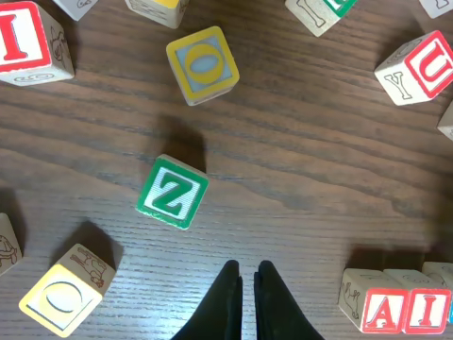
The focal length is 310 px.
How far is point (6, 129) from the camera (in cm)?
16.8
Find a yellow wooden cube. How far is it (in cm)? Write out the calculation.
Location: (66, 294)
Endpoints: (47, 271), (91, 311)
Size in pixels = sqrt((91 - 47)^2 + (311 - 271)^2) = 59 px
Physical size: about 3.0 cm
Distance from the camera = focal length * physical size / size in pixels = 310 * 3.0 / 59 = 15.8 cm
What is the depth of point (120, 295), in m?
0.188
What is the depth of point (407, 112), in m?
0.211
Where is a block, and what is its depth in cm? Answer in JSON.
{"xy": [18, 36], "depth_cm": 13.8}
